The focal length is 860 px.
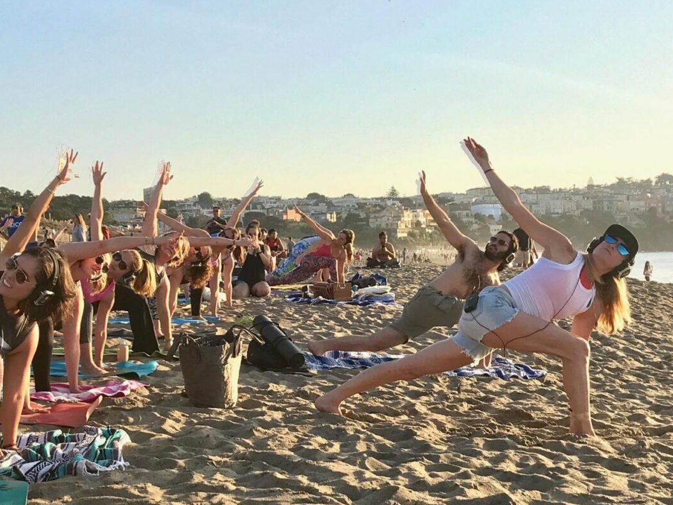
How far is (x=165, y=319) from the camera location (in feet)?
31.7

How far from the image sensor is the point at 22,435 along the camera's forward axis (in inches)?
199

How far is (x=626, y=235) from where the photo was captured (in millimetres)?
5755

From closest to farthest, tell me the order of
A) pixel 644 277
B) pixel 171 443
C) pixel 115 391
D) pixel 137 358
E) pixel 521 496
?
pixel 521 496
pixel 171 443
pixel 115 391
pixel 137 358
pixel 644 277

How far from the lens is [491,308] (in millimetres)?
5743

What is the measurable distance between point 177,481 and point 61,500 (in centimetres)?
62

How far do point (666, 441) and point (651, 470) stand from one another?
0.85 m

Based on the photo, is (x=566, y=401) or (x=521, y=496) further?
(x=566, y=401)

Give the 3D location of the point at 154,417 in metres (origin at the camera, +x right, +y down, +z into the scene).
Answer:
(-1.26, 1.15, 5.85)

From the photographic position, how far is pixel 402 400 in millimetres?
6936

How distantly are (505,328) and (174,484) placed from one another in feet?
8.23

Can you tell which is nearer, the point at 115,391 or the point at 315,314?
the point at 115,391

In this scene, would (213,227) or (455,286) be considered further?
(213,227)

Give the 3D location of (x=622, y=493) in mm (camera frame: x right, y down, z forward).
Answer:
(1431, 1215, 4442)

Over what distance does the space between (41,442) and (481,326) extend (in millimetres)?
2890

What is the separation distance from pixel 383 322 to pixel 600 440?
6.82 meters

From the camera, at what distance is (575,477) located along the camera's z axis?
4.69m

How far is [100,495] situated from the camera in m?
4.04

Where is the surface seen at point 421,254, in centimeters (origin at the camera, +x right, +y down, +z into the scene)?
(635, 21, 6592)

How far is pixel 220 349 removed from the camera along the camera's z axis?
6183 millimetres

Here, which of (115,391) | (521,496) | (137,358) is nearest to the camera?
(521,496)

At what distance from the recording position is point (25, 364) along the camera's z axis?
16.4 feet

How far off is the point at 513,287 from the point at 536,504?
1.99 meters
